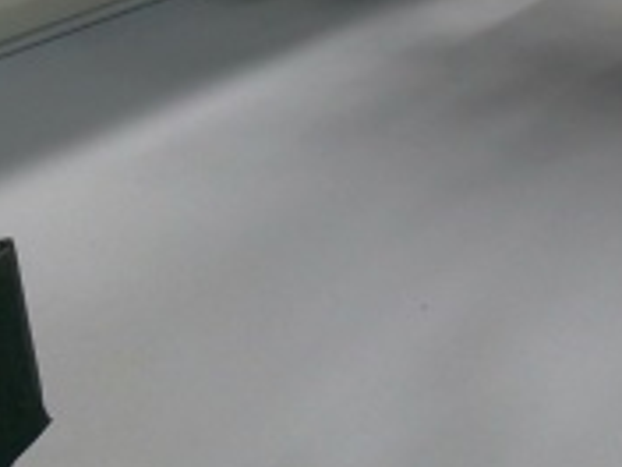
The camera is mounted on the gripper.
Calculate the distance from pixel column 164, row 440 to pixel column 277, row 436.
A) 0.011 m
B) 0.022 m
B
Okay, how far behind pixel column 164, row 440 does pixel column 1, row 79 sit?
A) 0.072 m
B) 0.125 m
A
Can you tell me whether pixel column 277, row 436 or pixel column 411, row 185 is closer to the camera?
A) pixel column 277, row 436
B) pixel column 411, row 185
A
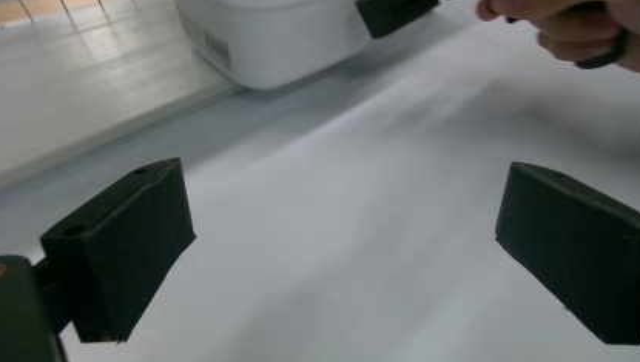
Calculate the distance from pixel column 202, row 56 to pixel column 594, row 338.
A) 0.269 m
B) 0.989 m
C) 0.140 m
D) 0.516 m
A
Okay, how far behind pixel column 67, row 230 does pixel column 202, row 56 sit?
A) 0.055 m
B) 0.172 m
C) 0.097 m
B
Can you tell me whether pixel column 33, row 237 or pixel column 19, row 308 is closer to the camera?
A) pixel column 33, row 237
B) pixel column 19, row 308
B
